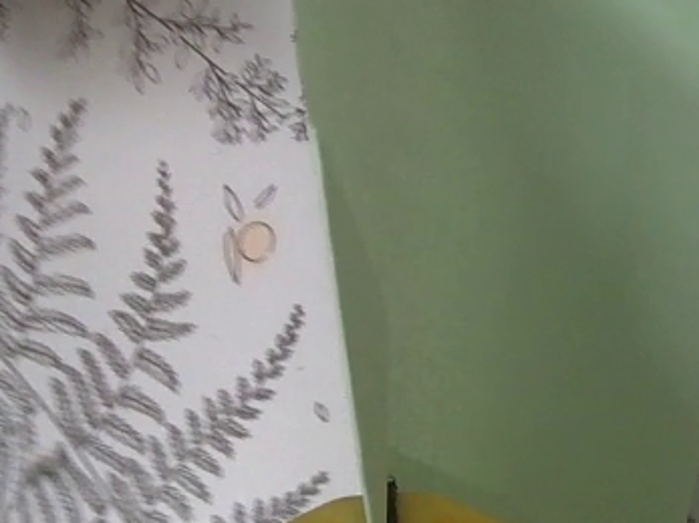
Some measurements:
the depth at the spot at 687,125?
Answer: 11.8 cm.
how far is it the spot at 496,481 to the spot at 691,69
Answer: 7.0 cm.
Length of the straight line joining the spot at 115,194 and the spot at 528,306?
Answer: 8.8 cm.
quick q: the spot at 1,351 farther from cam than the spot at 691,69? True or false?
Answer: True.
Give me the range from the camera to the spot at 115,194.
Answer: 15.9 cm.
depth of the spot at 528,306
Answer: 11.6 cm.
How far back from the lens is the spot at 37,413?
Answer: 15.3 cm.
